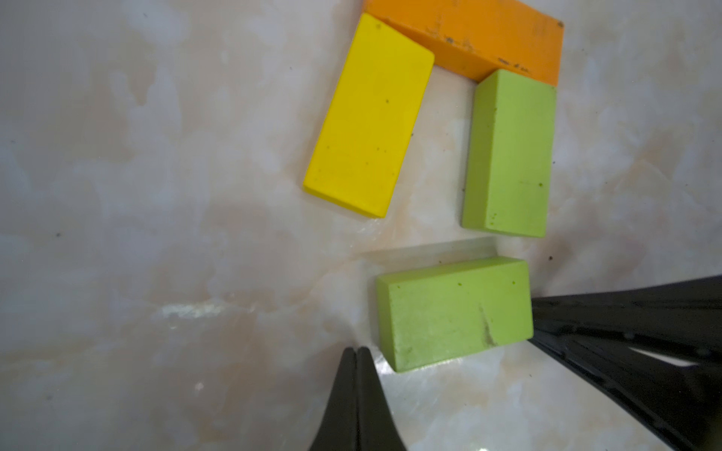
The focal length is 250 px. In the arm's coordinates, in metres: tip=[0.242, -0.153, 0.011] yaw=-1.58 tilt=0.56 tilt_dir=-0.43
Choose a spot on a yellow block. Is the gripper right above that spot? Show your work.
Yellow block: at (370, 118)
Spot straight below the gripper: (356, 358)
Offset right in the picture ≈ 0.001 m
Offset up in the picture ≈ 0.082 m
Picture right, in the arm's axes = (cos(yaw), sin(yaw)) = (cos(-1.58), sin(-1.58)) = (-0.009, -1.000)
Picture up, in the arm's axes = (-sin(yaw), cos(yaw)) = (1.000, -0.009)
Move = offset right * picture right + offset up * picture up = 0.001 * (-0.009, -1.000) + 0.082 * (1.000, -0.009) = (0.082, -0.002) m
New position = tip + move = (0.242, -0.153) + (0.082, -0.002) = (0.324, -0.155) m
Length of the move = sqrt(0.082^2 + (-0.002)^2) = 0.082 m
Lined up (within 0.02 m)? 0.082 >= 0.02, so no
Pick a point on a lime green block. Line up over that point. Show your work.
Lime green block: at (453, 312)
Spot straight below the gripper: (356, 358)
Offset right in the picture ≈ 0.034 m
Offset up in the picture ≈ 0.018 m
Picture right, in the arm's axes = (cos(yaw), sin(yaw)) = (cos(-1.58), sin(-1.58)) = (-0.009, -1.000)
Picture up, in the arm's axes = (-sin(yaw), cos(yaw)) = (1.000, -0.009)
Move = offset right * picture right + offset up * picture up = 0.034 * (-0.009, -1.000) + 0.018 * (1.000, -0.009) = (0.018, -0.034) m
New position = tip + move = (0.242, -0.153) + (0.018, -0.034) = (0.260, -0.187) m
Length of the move = sqrt(0.018^2 + (-0.034)^2) = 0.038 m
Already lined up (within 0.02 m)? 0.038 >= 0.02, so no
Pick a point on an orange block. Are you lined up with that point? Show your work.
Orange block: at (488, 35)
Spot straight below the gripper: (356, 358)
Offset right in the picture ≈ 0.049 m
Offset up in the picture ≈ 0.118 m
Picture right, in the arm's axes = (cos(yaw), sin(yaw)) = (cos(-1.58), sin(-1.58)) = (-0.009, -1.000)
Picture up, in the arm's axes = (-sin(yaw), cos(yaw)) = (1.000, -0.009)
Move = offset right * picture right + offset up * picture up = 0.049 * (-0.009, -1.000) + 0.118 * (1.000, -0.009) = (0.118, -0.050) m
New position = tip + move = (0.242, -0.153) + (0.118, -0.050) = (0.360, -0.203) m
Length of the move = sqrt(0.118^2 + (-0.050)^2) = 0.128 m
Lined up (within 0.02 m)? 0.128 >= 0.02, so no
